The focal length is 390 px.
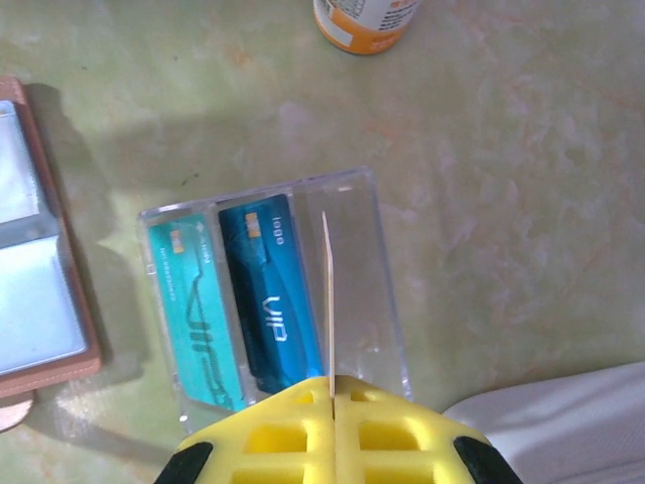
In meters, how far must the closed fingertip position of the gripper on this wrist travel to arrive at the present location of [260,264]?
0.094

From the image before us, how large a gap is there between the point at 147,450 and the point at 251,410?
0.188 m

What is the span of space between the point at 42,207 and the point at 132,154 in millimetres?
51

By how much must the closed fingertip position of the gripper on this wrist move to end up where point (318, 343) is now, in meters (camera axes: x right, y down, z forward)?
(-0.004, 0.006, 0.071)

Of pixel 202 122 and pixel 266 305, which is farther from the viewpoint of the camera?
pixel 202 122

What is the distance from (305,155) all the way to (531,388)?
186mm

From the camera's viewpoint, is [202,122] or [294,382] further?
[202,122]

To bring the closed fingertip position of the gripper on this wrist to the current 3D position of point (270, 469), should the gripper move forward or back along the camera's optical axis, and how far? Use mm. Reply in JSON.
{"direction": "back", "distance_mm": 35}

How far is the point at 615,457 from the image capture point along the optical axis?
16.2cm

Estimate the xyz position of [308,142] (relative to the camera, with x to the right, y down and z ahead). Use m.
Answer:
(-0.009, -0.055, 0.217)

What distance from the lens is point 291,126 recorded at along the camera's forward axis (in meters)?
0.216

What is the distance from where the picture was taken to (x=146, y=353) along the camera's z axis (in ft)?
0.706

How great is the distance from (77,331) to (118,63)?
14.3 centimetres

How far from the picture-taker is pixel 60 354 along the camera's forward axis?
0.201 metres

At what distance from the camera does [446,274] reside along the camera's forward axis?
0.228 m

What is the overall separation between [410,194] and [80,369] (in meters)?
0.203

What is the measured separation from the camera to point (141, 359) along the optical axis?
8.47 inches

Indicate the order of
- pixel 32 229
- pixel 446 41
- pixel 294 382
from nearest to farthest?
pixel 294 382
pixel 32 229
pixel 446 41

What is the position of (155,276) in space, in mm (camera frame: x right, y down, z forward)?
(-92, 19, 213)

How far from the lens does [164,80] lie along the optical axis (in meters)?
0.209

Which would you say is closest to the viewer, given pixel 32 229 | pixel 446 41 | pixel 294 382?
pixel 294 382

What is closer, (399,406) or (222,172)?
(399,406)

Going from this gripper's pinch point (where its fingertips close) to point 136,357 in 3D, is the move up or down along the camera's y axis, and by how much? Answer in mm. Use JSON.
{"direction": "down", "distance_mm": 27}

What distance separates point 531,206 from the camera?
0.230 m

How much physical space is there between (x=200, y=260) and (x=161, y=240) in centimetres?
3.3

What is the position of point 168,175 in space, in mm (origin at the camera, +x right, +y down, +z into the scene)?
(-85, -36, 212)

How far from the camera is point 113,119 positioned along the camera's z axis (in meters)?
0.208
